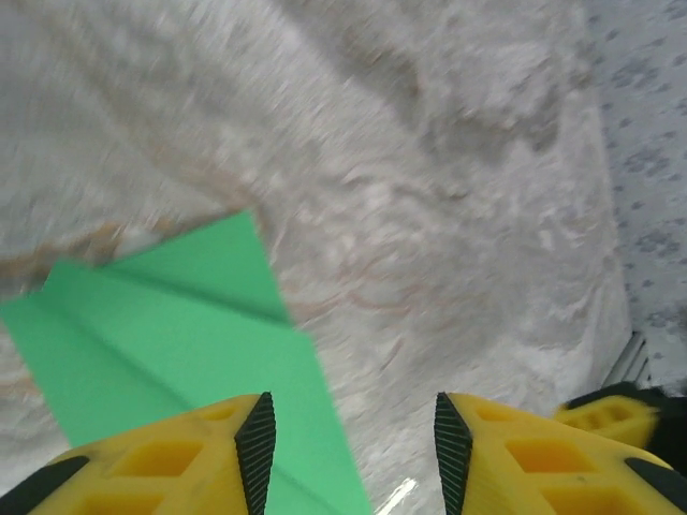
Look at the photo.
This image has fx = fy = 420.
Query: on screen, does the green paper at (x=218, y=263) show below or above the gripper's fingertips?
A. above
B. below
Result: A
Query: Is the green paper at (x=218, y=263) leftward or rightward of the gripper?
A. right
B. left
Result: B
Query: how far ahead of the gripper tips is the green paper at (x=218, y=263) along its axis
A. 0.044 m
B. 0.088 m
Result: B
